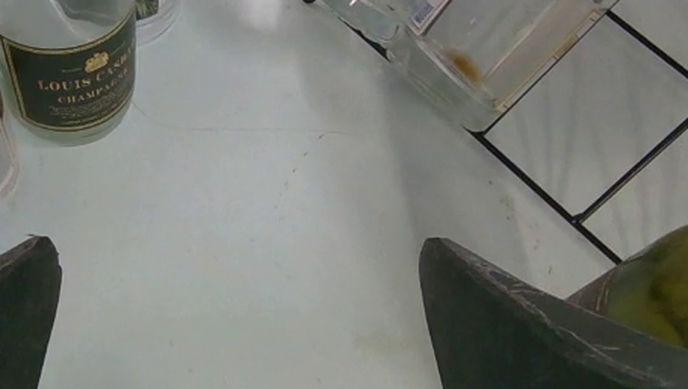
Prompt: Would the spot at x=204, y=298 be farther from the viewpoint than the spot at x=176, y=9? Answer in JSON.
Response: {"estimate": false}

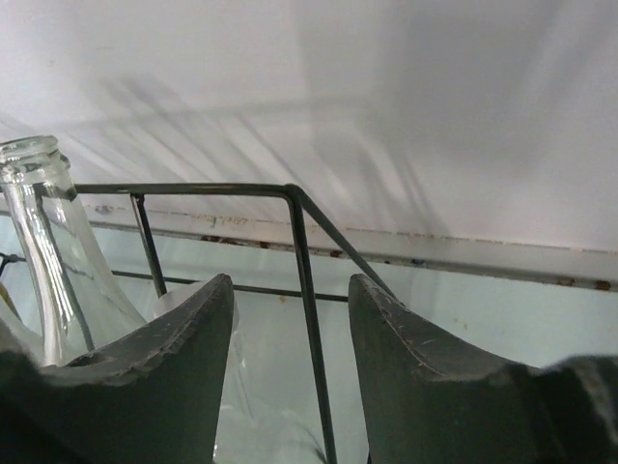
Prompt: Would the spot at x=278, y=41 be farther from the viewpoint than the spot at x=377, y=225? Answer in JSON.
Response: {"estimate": false}

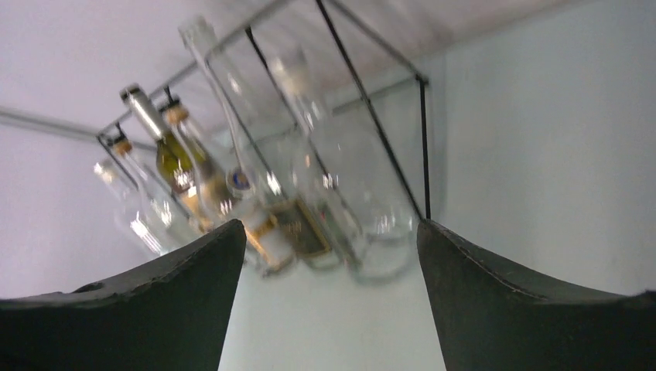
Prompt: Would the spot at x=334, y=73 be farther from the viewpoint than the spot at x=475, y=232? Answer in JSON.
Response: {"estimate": true}

